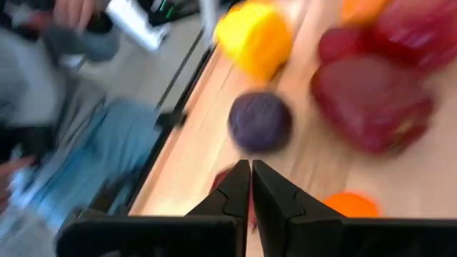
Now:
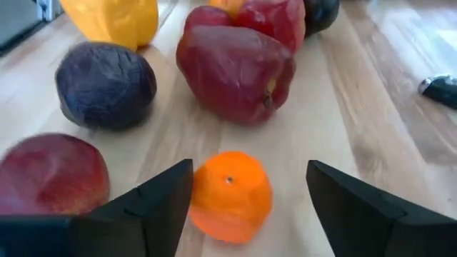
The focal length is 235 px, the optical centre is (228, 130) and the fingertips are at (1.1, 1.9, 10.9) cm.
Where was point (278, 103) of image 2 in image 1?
[416, 138]
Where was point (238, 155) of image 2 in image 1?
[356, 196]
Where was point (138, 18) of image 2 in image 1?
[276, 49]
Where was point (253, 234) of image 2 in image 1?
out of view
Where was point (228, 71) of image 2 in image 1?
[352, 122]
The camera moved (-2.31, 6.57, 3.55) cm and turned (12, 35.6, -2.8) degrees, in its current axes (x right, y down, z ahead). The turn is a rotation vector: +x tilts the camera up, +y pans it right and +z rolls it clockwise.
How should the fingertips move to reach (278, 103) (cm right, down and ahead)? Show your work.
Match in image 1: (416, 138)
Lens distortion: small
Corrected for the turn = (416, 138) rotated by (-12, -35.6, 2.8) degrees = (241, 187)
Parallax in y = 187 − 103 = 84 px
Pixels from centre = 187 − 130 = 57 px
Depth = (focal length × move down − pixels from centre × move ahead) ÷ parallax = (235 × 6.57 − 57 × 3.55) ÷ 84 = (1543.95 − 202.35) ÷ 84 = 1341.6 ÷ 84 = 16.0 cm
Right of the camera = (x − centre x) × depth ÷ focal length = (278 − 228) × 16.0 ÷ 235 = 3.4 cm
Down from the camera = (y − centre y) × depth ÷ focal length = (103 − 130) × 16.0 ÷ 235 = -1.8 cm
Offset = (right, down, depth) − fingertips = (3.4, -1.8, 16.0) − (1.1, 1.9, 10.9) = (2.3, -3.7, 5.1) cm
Would closing now pinch that exact spot? no
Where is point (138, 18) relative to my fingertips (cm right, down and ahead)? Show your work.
Match in image 1: (276, 49)
Lens distortion: small
Corrected for the turn = (276, 49) rotated by (-12, -35.6, 2.8) degrees = (127, 98)
Parallax in y = 98 − 18 = 80 px
Pixels from centre = 98 − 130 = -32 px
Depth = (focal length × move down − pixels from centre × move ahead) ÷ parallax = (235 × 6.57 − (-32) × 3.55) ÷ 80 = (1543.95 − (-113.6)) ÷ 80 = 1657.55 ÷ 80 = 20.7 cm
Right of the camera = (x − centre x) × depth ÷ focal length = (138 − 228) × 20.7 ÷ 235 = -7.9 cm
Down from the camera = (y − centre y) × depth ÷ focal length = (18 − 130) × 20.7 ÷ 235 = -9.9 cm
Offset = (right, down, depth) − fingertips = (-7.9, -9.9, 20.7) − (1.1, 1.9, 10.9) = (-9.0, -11.8, 9.8) cm
Would closing now pinch that exact spot? no
